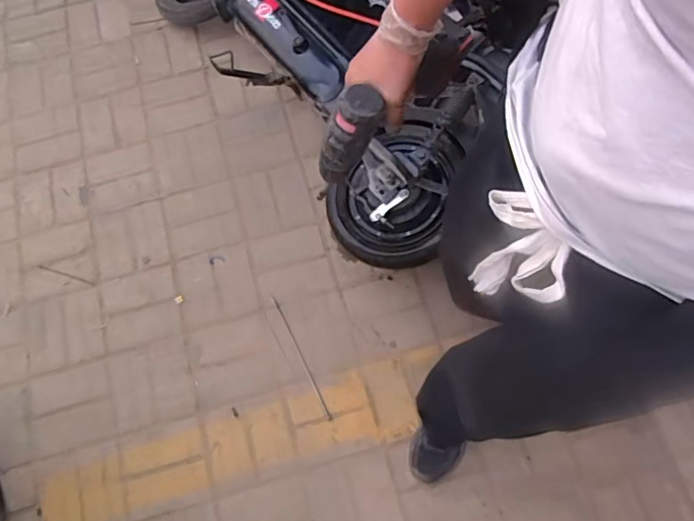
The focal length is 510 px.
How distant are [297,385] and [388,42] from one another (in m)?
0.879

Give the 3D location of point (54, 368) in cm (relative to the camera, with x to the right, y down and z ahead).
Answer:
(-71.0, 26.2, 124.0)

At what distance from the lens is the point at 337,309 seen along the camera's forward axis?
1275 millimetres

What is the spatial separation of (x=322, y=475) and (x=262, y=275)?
1.621 ft

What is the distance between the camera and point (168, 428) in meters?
1.191

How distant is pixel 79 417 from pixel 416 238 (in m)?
0.888

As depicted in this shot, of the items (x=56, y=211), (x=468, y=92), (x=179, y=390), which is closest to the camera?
(x=468, y=92)

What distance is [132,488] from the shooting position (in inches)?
45.29

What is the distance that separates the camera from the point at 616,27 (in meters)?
0.267

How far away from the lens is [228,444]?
3.826 feet

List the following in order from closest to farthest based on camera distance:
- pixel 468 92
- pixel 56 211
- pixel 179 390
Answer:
pixel 468 92, pixel 179 390, pixel 56 211

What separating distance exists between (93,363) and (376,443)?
2.318 ft

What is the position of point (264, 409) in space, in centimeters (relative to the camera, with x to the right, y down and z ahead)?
(-19.3, 34.7, 119.3)

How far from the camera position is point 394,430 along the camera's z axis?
1.168 m

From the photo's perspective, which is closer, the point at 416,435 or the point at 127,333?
the point at 416,435

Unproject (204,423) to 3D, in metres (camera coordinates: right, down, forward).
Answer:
(-0.330, 0.379, 1.185)

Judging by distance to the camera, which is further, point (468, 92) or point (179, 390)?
point (179, 390)

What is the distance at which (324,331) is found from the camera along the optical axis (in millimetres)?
1255

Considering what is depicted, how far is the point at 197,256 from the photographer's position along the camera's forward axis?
51.85 inches

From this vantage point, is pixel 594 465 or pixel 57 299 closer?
pixel 594 465

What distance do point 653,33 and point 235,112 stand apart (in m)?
1.341

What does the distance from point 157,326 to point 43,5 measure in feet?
3.619

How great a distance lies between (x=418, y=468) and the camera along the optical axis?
1.095 metres
